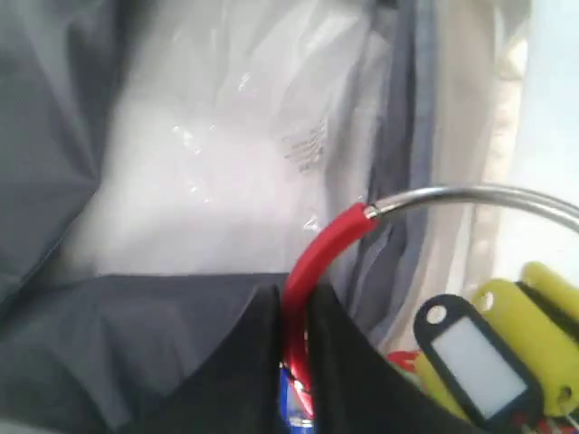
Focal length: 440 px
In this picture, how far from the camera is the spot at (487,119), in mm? I'd estimate 347 mm.
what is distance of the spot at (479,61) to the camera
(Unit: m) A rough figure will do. Roughly 0.32 m from the viewpoint.
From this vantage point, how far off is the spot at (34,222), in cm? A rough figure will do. About 28 cm.
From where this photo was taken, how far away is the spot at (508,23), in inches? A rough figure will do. Depth: 13 in.
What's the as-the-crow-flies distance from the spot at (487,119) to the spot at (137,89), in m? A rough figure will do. Just about 0.26 m.
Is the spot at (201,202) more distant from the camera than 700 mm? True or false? False
